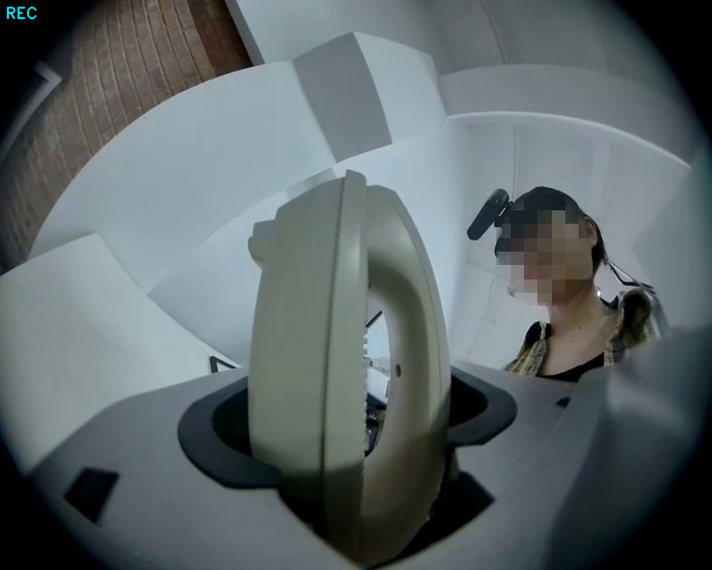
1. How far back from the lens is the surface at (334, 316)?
about 6.7 cm
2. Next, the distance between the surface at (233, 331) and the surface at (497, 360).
about 439.6 cm
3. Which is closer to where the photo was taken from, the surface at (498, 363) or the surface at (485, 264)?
the surface at (485, 264)
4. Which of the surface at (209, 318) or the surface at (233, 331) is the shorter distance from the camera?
the surface at (209, 318)
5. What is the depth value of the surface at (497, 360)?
about 276.0 cm
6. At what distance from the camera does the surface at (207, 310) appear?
about 56.3 cm
